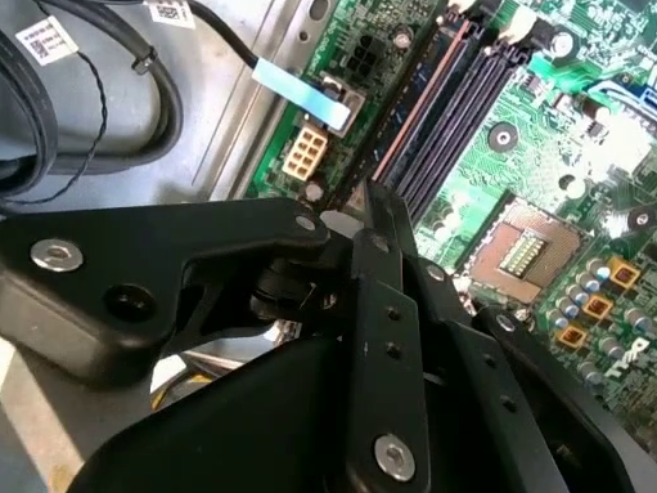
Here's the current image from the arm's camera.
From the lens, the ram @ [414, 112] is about 17.5 cm away.
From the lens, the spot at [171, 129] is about 20.4 cm away.
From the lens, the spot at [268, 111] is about 20.2 cm away.
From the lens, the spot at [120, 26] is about 18.2 cm away.
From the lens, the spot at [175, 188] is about 22.0 cm away.
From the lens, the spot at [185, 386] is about 25.1 cm away.
